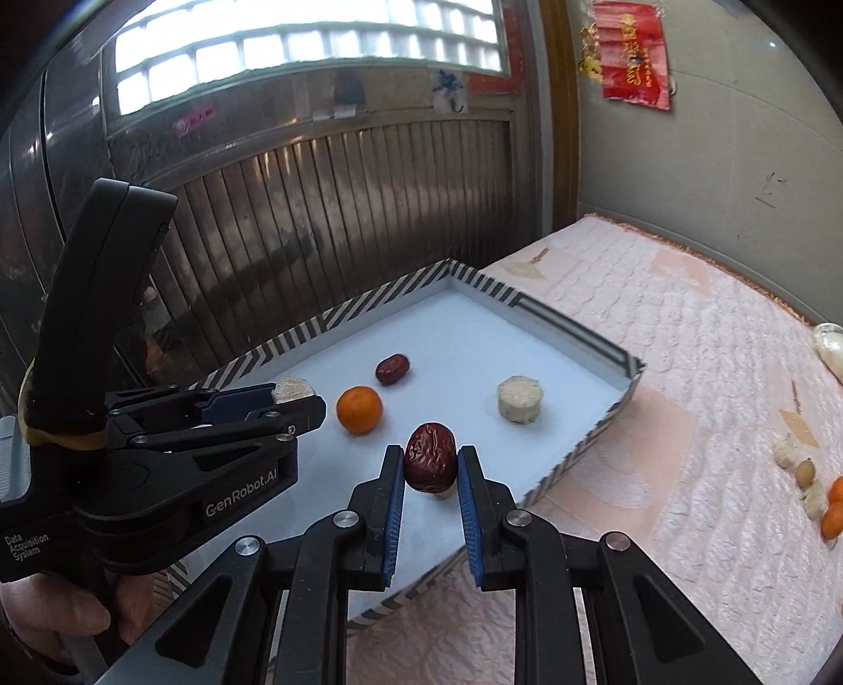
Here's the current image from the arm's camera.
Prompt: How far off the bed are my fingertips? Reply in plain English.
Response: I'd estimate 64 mm.

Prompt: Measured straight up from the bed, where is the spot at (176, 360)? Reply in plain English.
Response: It's 22 mm up.

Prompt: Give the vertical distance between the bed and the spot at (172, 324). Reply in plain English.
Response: It's 62 mm up.

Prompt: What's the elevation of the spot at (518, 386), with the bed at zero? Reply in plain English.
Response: It's 22 mm up.

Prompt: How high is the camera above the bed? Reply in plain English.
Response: The camera is at 179 mm.

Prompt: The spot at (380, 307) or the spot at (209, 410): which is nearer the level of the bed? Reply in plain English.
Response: It's the spot at (380, 307).

